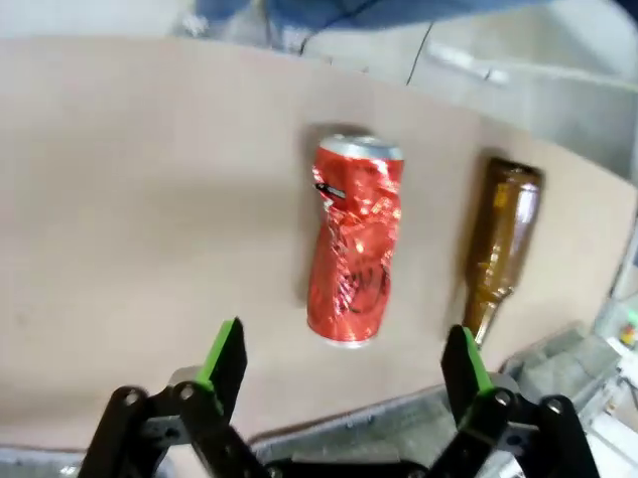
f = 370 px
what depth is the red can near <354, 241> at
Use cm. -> Roughly 20.8 centimetres
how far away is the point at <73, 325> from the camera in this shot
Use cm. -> Roughly 19.4 centimetres
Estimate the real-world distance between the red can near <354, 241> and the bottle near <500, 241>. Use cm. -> Roughly 14.8 centimetres
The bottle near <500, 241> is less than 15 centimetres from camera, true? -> Nope
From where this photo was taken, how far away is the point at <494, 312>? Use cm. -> Roughly 30.6 centimetres
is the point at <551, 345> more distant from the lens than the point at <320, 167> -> Yep
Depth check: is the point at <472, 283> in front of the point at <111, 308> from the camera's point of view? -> Nope
